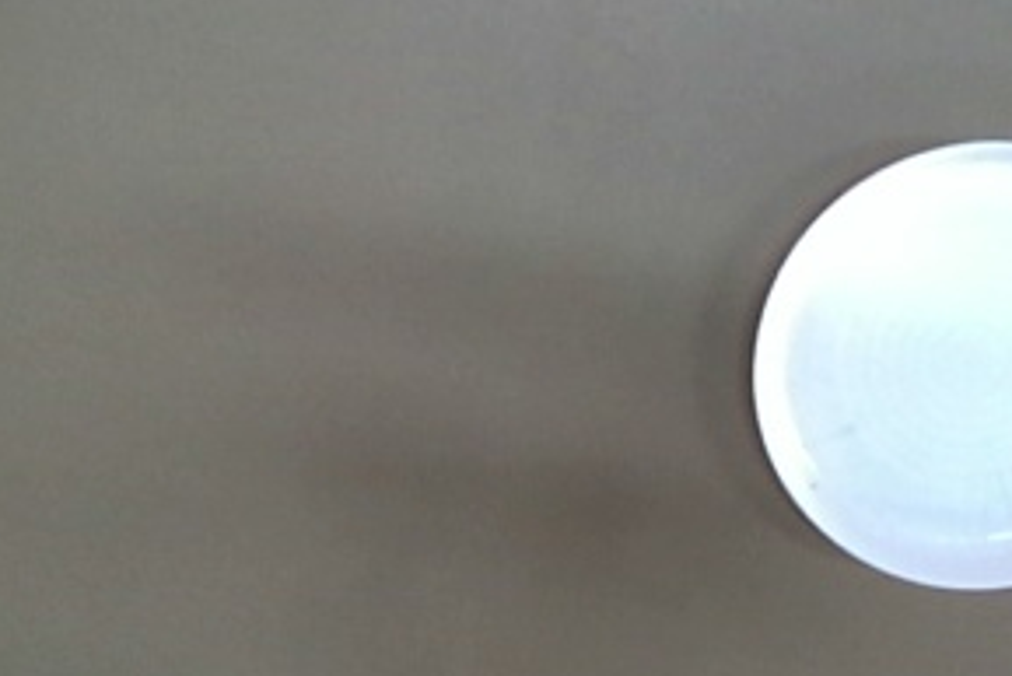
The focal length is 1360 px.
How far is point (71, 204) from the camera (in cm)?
56.7
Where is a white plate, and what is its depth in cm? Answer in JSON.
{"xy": [985, 330], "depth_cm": 55.8}
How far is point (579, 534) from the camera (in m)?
0.58
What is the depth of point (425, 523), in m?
0.58
